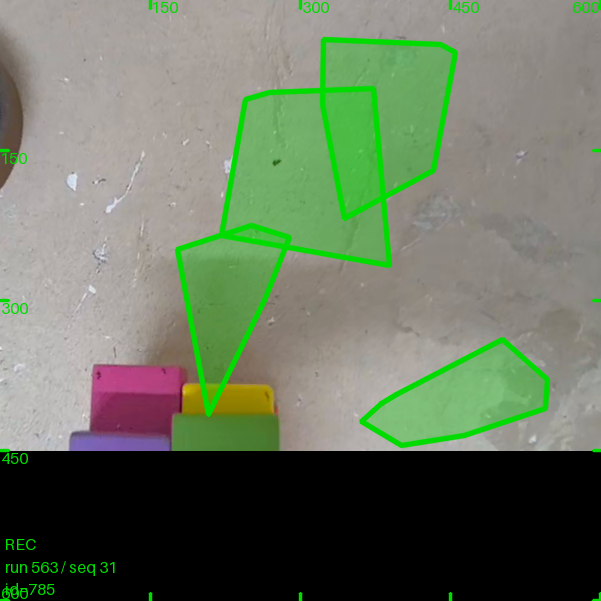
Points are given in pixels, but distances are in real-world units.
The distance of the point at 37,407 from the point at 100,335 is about 3.9 cm.
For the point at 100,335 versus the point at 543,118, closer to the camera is the point at 100,335.
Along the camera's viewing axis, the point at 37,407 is 21.7 cm out.
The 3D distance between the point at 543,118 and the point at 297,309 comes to 12.7 cm.
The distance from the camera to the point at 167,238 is 24.1 cm.
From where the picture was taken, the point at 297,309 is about 23.6 cm away.
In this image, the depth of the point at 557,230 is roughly 25.2 cm.
